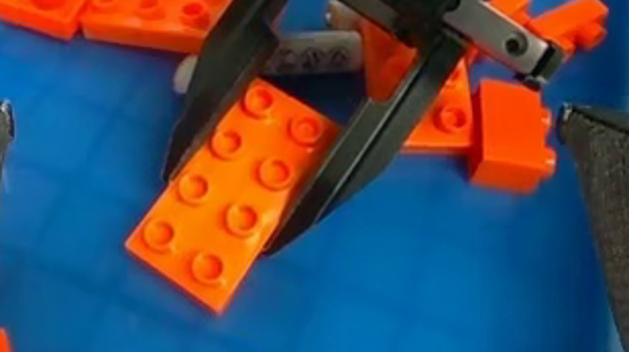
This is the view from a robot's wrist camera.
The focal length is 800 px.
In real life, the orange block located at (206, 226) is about 60 millimetres long.
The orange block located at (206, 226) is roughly 29 millimetres across.
